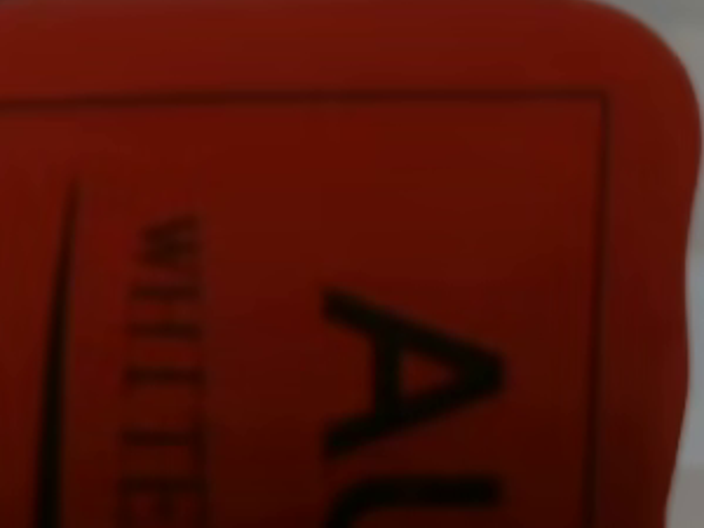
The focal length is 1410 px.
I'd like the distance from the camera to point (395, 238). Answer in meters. ~0.090 m
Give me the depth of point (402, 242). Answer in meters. ~0.090 m
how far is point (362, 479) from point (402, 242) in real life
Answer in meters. ~0.016 m
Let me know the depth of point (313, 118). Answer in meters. ~0.089 m
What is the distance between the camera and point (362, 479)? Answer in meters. ~0.092 m
